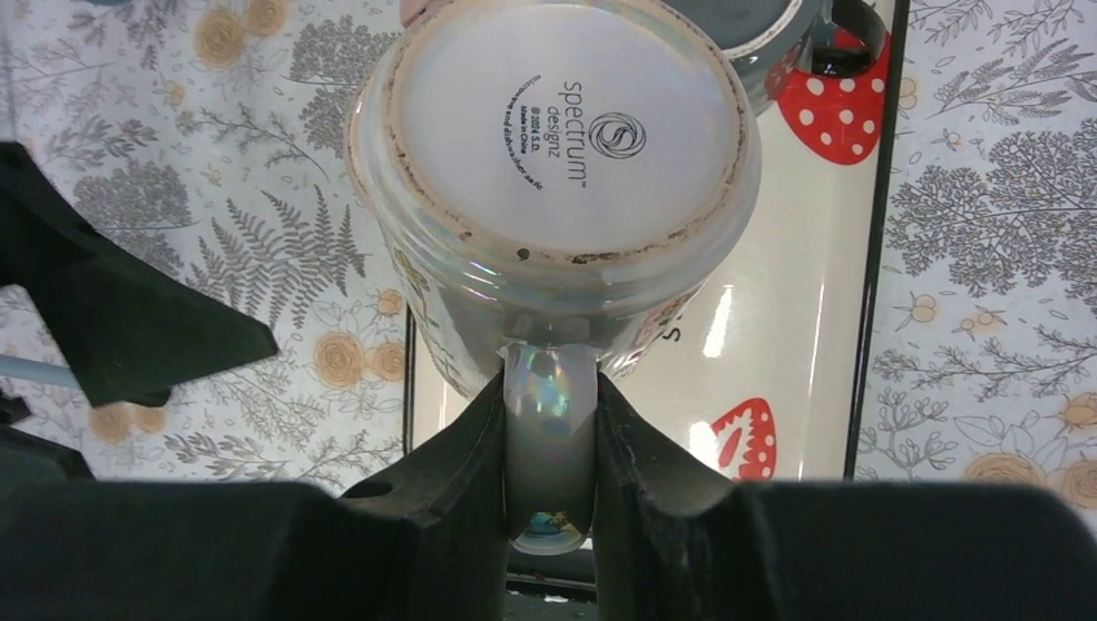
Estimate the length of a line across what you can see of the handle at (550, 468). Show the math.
Real size ~ 4.5 cm
Edge pixels: (550, 347), (550, 554)
Apparent size = 554 - 347 = 207 px
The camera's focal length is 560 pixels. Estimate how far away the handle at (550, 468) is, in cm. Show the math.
Distance = focal length * real size / apparent size = 560 * 4.5 / 207 = 12.2 cm
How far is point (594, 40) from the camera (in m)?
0.119
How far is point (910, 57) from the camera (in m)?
0.293
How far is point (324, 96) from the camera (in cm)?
37.0
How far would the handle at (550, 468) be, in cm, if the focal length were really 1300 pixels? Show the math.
Distance = focal length * real size / apparent size = 1300 * 4.5 / 207 = 28.3 cm
